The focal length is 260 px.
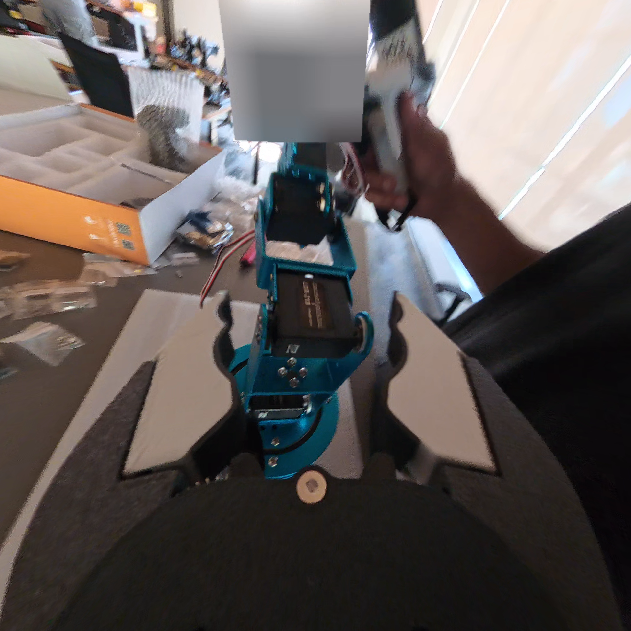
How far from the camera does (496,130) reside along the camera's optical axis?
246.6 cm

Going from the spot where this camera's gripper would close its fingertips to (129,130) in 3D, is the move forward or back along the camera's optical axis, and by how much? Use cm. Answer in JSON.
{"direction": "forward", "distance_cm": 38.7}

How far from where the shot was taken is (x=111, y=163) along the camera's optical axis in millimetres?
441

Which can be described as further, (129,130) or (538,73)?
(538,73)

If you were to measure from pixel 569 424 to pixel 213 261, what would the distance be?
17.94 inches

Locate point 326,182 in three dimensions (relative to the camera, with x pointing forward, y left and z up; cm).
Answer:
(16.2, -0.7, 8.1)

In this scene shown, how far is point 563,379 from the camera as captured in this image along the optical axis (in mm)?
154

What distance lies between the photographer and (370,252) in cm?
279.7

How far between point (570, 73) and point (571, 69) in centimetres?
4.1

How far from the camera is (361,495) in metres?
0.050

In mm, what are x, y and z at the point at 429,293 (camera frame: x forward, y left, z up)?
(2576, -1111, 213)

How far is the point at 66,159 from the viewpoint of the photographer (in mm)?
413

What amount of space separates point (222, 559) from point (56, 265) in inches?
18.47

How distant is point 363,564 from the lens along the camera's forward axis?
42 millimetres

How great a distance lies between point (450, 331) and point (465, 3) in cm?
623.5

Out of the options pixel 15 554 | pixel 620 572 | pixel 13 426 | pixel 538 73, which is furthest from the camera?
pixel 538 73

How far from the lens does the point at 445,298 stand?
247.6 centimetres

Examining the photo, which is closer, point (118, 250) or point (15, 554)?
point (15, 554)

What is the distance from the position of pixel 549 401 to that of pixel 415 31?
1.052 feet

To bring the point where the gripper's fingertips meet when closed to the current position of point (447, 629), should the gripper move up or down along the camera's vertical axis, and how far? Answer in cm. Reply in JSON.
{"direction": "down", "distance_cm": 5.8}

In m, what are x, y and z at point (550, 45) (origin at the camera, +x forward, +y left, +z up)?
(2.072, -1.843, 2.115)

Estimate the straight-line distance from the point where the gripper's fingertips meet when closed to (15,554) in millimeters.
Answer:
278

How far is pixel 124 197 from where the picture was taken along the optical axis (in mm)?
432

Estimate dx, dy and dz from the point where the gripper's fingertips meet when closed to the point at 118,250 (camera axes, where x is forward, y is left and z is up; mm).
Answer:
(225, 281, 78)

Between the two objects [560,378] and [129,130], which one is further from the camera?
[129,130]

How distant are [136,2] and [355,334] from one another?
17.286ft

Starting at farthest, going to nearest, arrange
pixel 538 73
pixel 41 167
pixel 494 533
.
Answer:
pixel 538 73
pixel 41 167
pixel 494 533
